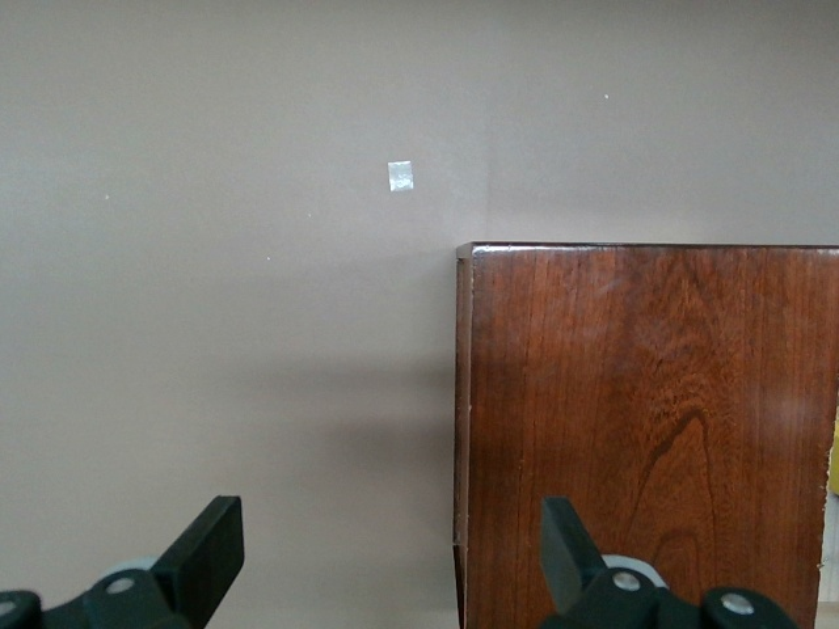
Looking down the gripper's axis, how far ahead of the tips is the box at <643, 434>?
=> 18.5cm
left or right of the gripper, the box at <643, 434>?
=> Right
